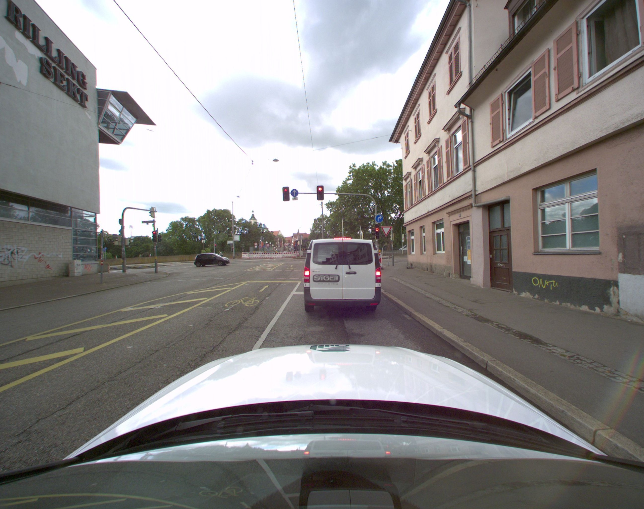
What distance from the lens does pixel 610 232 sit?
4996mm

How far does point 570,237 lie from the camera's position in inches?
237

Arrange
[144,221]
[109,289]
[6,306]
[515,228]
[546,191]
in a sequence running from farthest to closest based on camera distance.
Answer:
[144,221], [109,289], [6,306], [515,228], [546,191]

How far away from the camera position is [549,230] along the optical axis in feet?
21.4

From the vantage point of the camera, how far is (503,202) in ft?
27.1

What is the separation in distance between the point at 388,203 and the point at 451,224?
35.8 m

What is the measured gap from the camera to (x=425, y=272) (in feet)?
47.9

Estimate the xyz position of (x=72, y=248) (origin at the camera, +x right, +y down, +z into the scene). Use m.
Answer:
(-17.86, -0.34, 16.97)

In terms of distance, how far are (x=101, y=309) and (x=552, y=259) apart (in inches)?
486

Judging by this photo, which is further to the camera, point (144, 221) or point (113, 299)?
point (144, 221)

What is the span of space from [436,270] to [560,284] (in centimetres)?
733

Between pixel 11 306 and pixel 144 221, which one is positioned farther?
pixel 144 221

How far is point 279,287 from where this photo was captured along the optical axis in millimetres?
10239

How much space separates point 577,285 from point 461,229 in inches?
234

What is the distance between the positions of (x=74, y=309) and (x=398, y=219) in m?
51.5

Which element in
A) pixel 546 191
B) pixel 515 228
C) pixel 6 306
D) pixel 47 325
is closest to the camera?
pixel 47 325

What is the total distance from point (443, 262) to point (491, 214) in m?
4.15

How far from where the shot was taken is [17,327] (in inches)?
207

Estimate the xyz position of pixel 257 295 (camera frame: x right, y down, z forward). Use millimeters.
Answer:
(-2457, 1476, 8541)

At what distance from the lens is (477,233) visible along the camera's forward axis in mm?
9306

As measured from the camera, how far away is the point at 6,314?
6914 mm

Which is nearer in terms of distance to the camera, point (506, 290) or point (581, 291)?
point (581, 291)

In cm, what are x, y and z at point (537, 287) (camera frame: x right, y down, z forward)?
(589, 95, 673)
